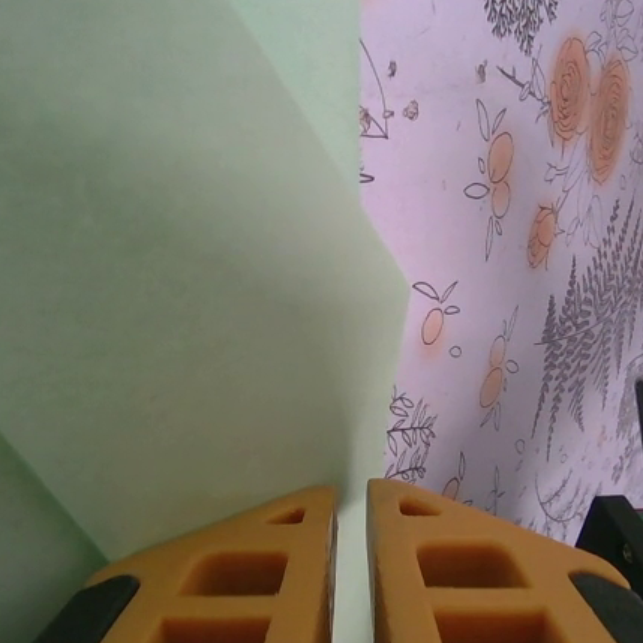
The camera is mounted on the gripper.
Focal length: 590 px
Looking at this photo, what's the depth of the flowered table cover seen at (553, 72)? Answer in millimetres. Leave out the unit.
147
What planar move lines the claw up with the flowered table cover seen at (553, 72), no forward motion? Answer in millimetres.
right 51; up 58
